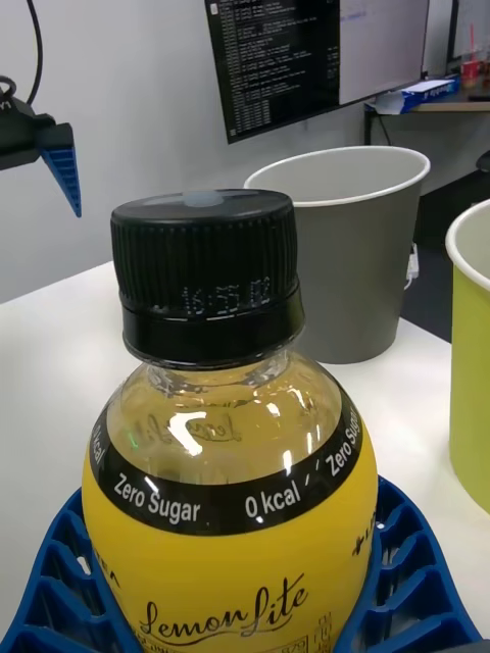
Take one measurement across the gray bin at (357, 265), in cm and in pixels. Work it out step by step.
Physical span: about 27.2 cm
Opposite edges: (328, 150), (393, 339)
Span in pixels = sqrt((393 - 328)^2 + (339 - 150)^2) = 200 px
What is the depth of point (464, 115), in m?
2.734
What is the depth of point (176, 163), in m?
1.830
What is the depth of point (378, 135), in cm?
239.7
